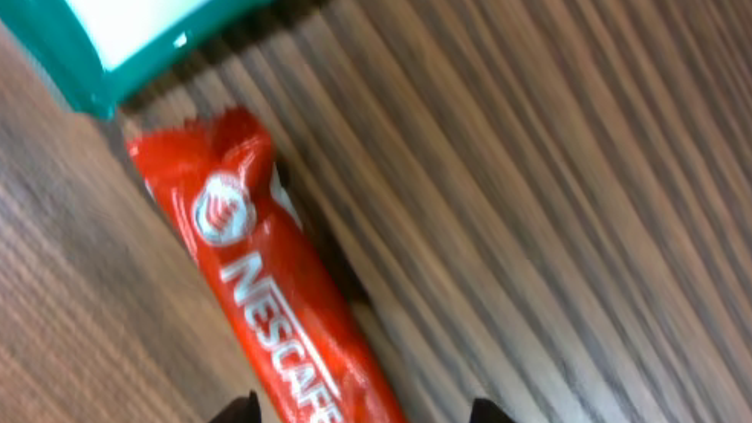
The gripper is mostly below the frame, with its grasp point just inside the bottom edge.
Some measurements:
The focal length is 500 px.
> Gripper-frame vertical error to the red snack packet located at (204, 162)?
Up: 4.2 centimeters
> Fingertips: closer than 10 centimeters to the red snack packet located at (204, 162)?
Yep
